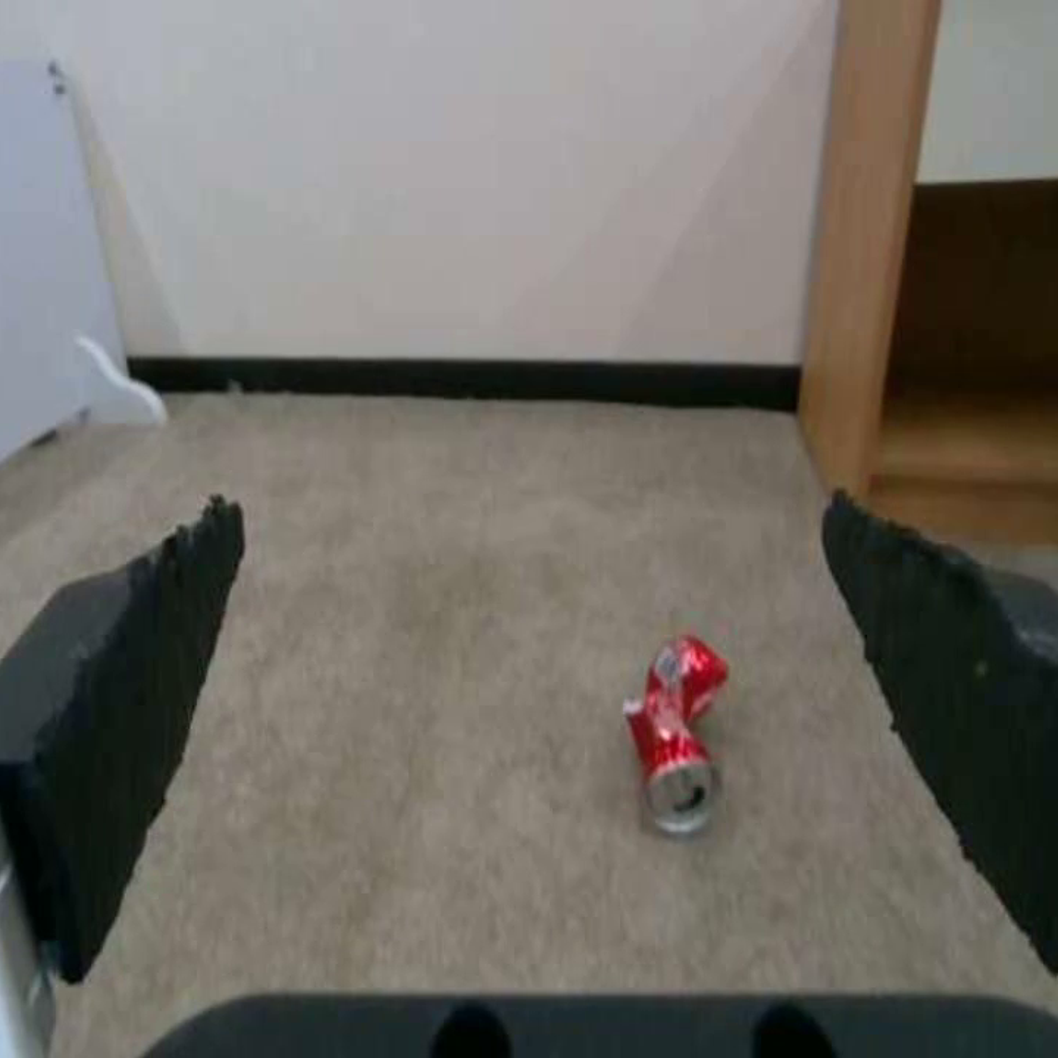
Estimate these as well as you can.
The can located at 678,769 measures 4.2 centimeters across.
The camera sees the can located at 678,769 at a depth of 46.6 centimeters.
